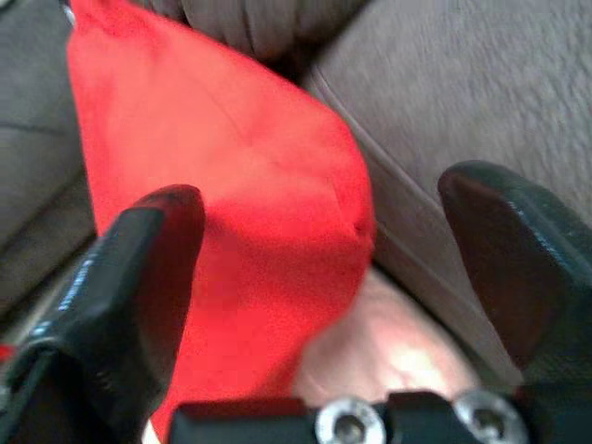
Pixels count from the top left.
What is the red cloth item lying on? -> The red cloth item is lying on grey upholstered furniture.
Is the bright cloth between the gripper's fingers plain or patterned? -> Plain, with no pattern
depth of the point at <233, 194> -> 11.3cm.
What's the depth to point <355, 386>? -> 17.7cm.
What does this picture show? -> A gripper with two dark fingers is reaching toward a red cloth item lying on grey upholstered furniture.
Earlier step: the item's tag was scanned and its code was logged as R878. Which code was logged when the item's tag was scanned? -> The logged code was R878.
Depth reading at point <374, 15>? -> 17.0cm.
depth check: point <218, 100> vs point <555, 128>, which is farther -> Point <218, 100>.
